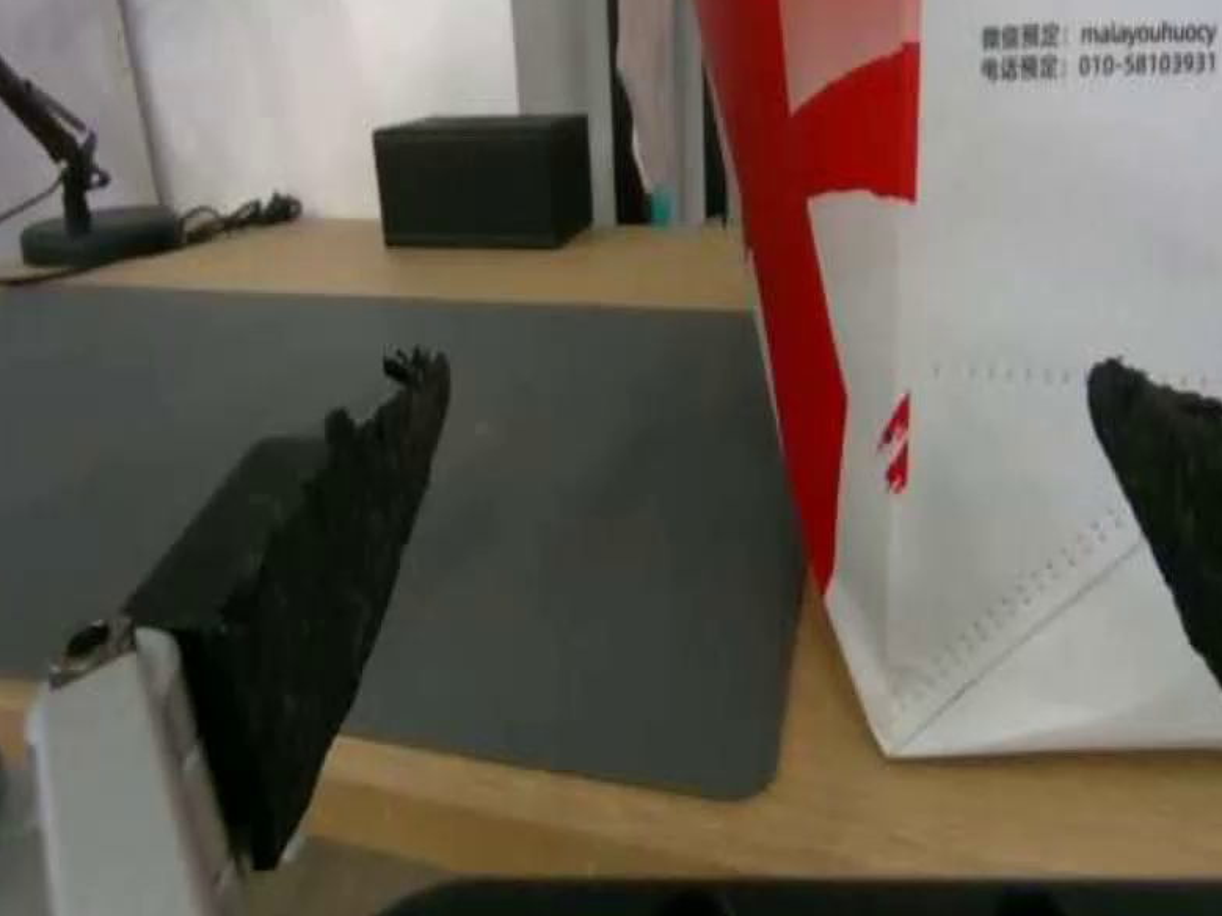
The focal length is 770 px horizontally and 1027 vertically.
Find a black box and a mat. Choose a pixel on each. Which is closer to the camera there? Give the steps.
Black box: at (482, 182), depth: about 78.9 cm
Mat: at (545, 521), depth: about 39.4 cm
Depths: 39.4 < 78.9
Closer: mat
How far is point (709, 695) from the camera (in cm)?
29.3
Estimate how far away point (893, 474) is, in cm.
24.1
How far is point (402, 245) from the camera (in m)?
0.829
